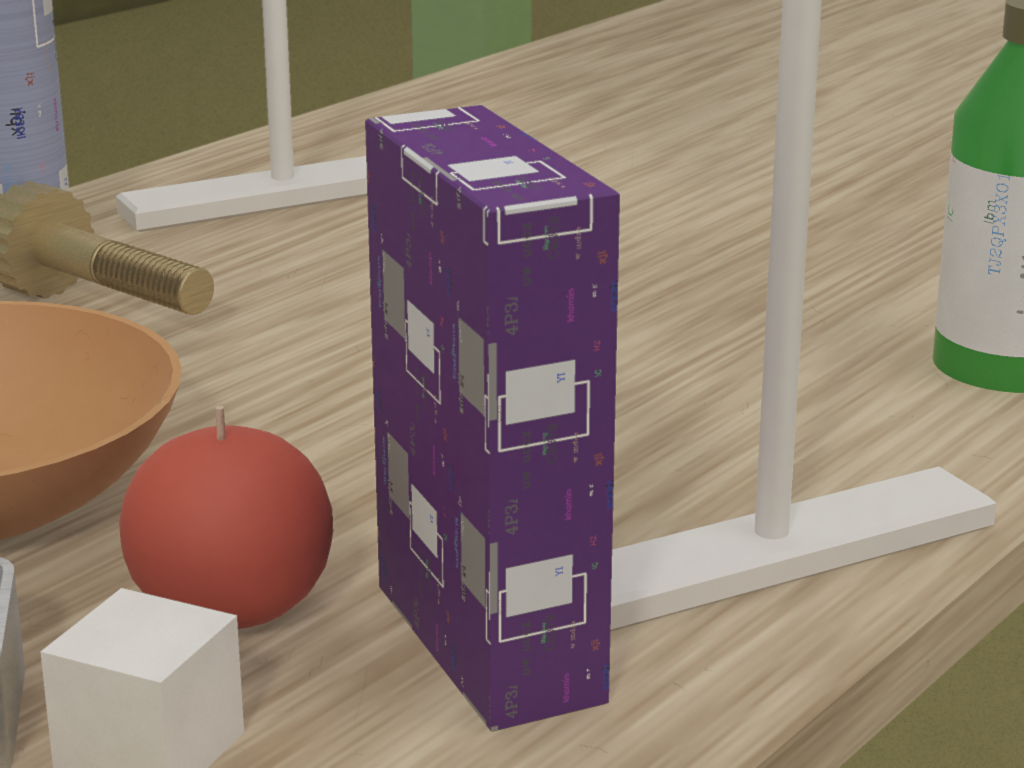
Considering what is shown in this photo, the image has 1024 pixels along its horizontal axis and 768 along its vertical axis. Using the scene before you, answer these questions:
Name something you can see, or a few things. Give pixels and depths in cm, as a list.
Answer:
- box [494, 406]: 52.8 cm

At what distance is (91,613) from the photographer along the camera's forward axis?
0.554 meters

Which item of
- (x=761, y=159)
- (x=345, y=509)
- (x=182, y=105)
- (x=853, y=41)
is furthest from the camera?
(x=182, y=105)

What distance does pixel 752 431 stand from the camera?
75.2cm

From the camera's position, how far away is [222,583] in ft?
1.933

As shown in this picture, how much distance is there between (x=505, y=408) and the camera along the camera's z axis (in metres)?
0.529

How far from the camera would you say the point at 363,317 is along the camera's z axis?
85.7 centimetres

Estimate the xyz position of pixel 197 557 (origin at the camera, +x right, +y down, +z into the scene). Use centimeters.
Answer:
(-9.1, 5.0, 58.6)

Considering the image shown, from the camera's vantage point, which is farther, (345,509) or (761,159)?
(761,159)

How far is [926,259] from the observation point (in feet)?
3.026

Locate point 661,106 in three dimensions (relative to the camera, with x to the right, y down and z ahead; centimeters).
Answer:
(8.5, -15.8, 115.6)

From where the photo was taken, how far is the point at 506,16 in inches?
100.49

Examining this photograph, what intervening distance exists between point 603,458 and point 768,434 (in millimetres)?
103

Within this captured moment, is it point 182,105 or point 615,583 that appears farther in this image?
point 182,105

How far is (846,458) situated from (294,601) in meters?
0.226

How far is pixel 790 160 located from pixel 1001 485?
0.176 m

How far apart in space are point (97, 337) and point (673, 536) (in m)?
0.233

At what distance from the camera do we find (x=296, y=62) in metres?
4.241
